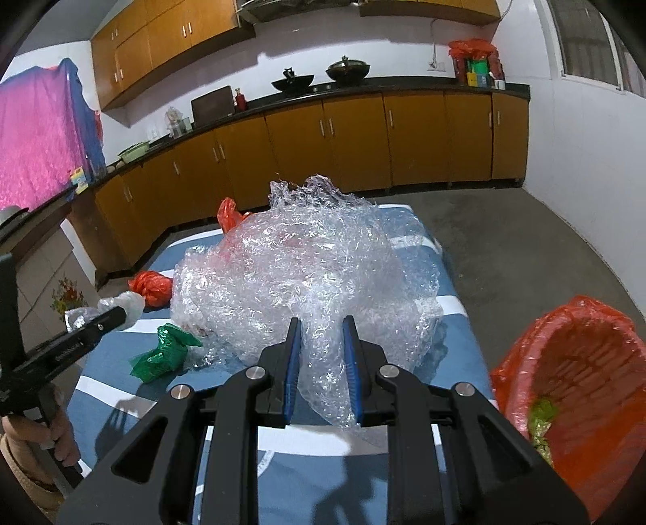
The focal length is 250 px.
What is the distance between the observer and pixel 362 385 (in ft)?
0.236

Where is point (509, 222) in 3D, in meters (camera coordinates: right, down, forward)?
(1.108, -0.238, 1.162)

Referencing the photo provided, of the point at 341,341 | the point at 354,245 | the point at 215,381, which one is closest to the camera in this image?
the point at 341,341

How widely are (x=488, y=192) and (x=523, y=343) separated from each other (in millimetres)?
1745

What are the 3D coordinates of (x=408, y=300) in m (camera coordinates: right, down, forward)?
(0.051, 0.023, 0.141)

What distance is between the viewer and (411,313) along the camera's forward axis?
0.138m

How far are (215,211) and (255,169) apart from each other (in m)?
0.487

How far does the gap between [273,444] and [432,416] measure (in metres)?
0.160

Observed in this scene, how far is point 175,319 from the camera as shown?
26.1 centimetres

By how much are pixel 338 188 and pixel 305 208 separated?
1.550m

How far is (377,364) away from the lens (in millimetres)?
83

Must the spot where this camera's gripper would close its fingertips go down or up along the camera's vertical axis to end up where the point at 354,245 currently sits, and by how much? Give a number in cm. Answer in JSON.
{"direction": "up", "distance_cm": 4.6}

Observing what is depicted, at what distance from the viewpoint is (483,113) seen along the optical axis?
1.183 meters

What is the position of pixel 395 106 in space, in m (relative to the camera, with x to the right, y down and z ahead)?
(0.446, -0.957, 1.264)

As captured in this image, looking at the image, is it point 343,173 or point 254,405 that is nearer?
point 254,405

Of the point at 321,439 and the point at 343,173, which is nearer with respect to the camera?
the point at 321,439

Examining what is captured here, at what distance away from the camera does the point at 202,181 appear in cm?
161.4

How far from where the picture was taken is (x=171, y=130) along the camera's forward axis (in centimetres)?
166.2

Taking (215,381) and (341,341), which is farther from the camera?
(215,381)

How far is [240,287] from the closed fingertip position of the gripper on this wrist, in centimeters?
5.4

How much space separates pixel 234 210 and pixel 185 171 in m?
1.654

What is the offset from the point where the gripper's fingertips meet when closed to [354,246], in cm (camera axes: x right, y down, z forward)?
(1.7, -4.6, 0.8)

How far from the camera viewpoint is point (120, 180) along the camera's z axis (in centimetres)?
129.7

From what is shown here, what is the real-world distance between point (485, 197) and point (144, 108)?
3128 millimetres

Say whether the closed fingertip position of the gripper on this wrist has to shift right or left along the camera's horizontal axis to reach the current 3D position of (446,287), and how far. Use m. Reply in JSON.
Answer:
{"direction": "right", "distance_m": 0.144}

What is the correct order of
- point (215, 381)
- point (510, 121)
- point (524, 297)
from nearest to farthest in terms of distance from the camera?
point (215, 381)
point (524, 297)
point (510, 121)

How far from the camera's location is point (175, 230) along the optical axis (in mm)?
1905
